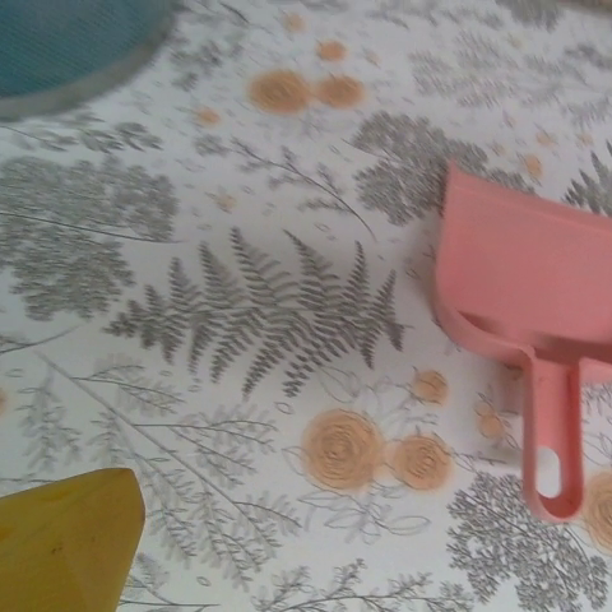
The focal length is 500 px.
Prompt: Work out how far left or right the pink dustpan is from the claw. Use a full sentence.
Response: Centering the tool tip on the pink dustpan calls for a sideways translation of 4.0 inches to the right.

Prompt: If we only count the gripper's forward direction, how far is the pink dustpan from the fingertips? Use a full sentence.
Response: The forward offset of the pink dustpan from the gripper's fingertips along the gripper's axis is 8.1 inches.

